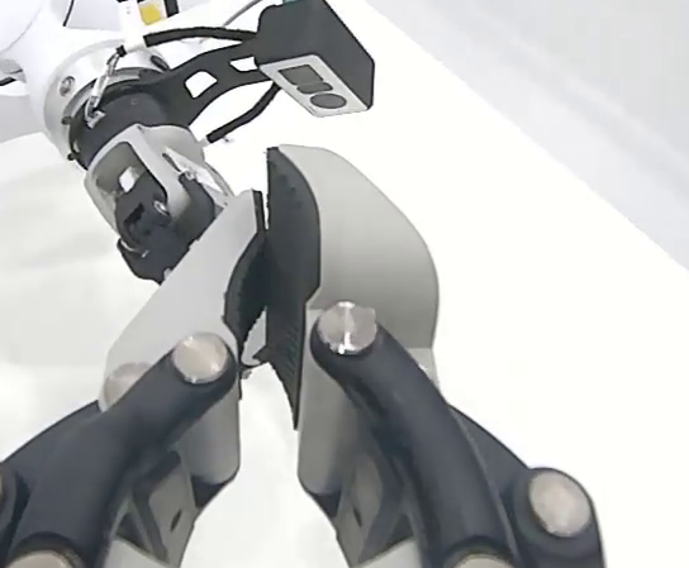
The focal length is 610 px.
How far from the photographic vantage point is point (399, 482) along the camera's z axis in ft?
0.26

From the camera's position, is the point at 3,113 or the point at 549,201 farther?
the point at 549,201

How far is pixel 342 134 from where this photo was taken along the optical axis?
1.890ft

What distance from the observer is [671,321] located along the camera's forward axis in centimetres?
50.1

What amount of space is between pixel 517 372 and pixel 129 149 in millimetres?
333

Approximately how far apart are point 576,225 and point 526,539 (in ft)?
1.64

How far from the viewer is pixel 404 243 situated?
9.8 cm

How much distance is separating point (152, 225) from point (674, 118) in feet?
4.36

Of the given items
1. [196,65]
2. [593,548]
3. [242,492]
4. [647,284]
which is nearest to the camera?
[593,548]

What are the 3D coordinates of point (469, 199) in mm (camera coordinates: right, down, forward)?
(107, -70, 548)

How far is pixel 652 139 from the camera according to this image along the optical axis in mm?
1269

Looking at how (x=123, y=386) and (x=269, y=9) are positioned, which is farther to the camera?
(x=269, y=9)

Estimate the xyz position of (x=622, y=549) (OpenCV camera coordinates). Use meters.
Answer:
(0.173, 0.166, 0.439)

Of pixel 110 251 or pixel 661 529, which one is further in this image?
pixel 110 251

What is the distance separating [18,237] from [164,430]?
510 millimetres

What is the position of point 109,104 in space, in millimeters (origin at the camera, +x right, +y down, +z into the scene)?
(-121, -87, 296)

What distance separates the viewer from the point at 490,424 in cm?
47.1

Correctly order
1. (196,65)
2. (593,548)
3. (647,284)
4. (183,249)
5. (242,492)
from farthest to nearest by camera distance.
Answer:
(647,284) > (242,492) > (196,65) > (183,249) > (593,548)

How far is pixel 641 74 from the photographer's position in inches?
52.86

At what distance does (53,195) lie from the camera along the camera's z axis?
1.756 ft

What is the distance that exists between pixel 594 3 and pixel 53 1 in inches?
57.64

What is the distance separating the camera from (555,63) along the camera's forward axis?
53.21 inches
